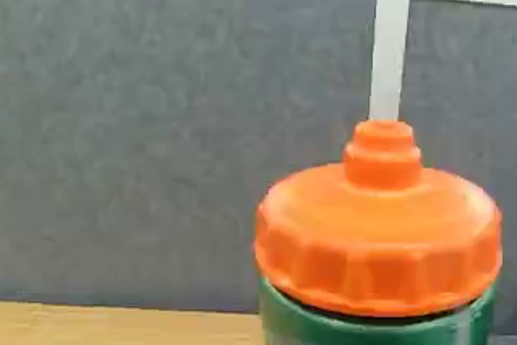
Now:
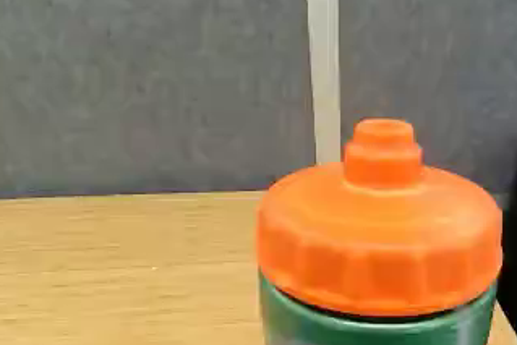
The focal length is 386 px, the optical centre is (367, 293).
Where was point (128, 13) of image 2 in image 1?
[207, 162]
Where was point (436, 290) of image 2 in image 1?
moved
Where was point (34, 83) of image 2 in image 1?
[113, 209]
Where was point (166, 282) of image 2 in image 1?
out of view
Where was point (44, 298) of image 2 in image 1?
out of view
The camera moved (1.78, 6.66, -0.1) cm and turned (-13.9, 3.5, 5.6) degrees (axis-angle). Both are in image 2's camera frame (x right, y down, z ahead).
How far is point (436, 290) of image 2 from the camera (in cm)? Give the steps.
In image 1: it moved, so can't triangulate
Depth ≈ 9.0 cm
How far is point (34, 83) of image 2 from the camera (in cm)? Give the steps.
In image 1: (113, 209)
Lens distortion: too large to triangulate
Depth ≈ 52.9 cm
